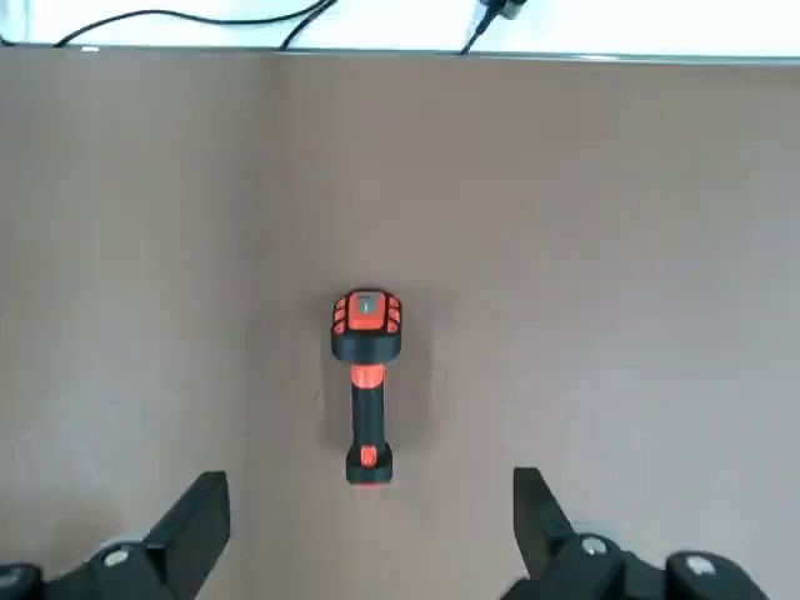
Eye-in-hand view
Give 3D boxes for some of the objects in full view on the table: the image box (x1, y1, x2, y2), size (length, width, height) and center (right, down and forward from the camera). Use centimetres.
red and black flashlight: [331, 289, 401, 484]; [18.8, 6.3, 8.8]; [-3.3, 8.4, 49.2] cm

